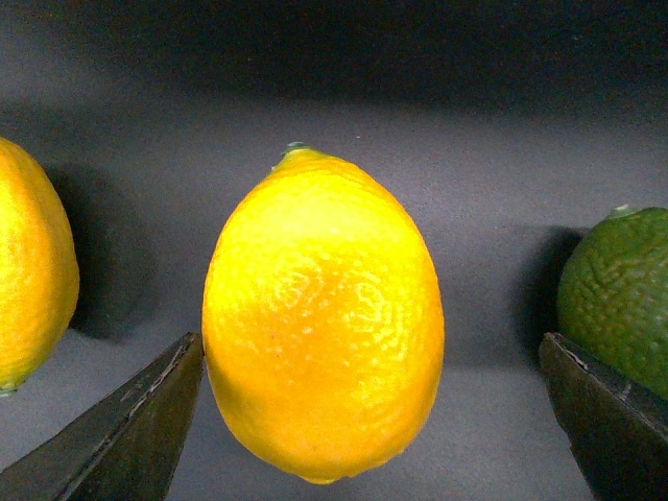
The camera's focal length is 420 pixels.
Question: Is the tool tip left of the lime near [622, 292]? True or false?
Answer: true

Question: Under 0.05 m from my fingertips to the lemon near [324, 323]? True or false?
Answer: true

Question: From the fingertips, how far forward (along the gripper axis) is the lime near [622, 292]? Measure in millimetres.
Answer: approx. 14 mm

